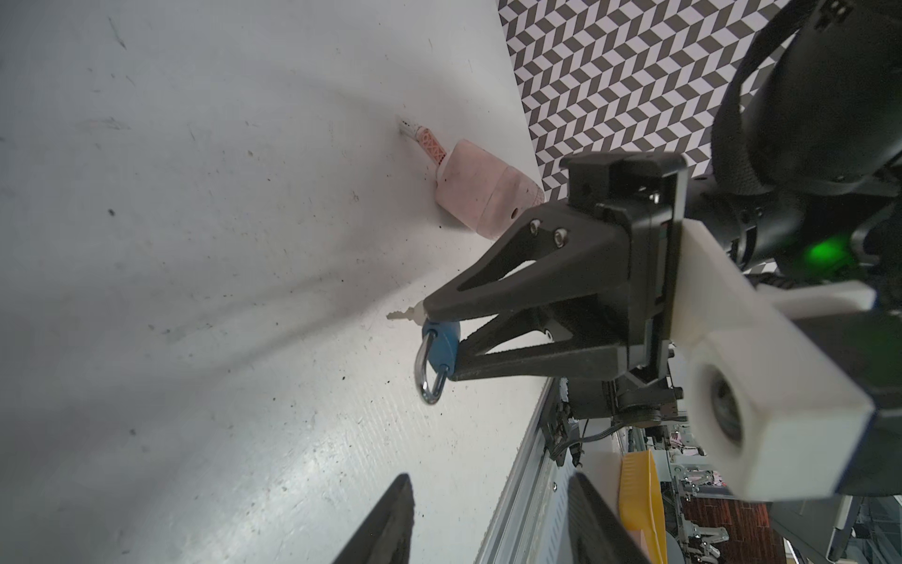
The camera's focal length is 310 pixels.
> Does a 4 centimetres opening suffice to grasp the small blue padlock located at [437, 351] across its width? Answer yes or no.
Yes
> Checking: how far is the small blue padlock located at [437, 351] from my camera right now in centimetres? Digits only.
12.9
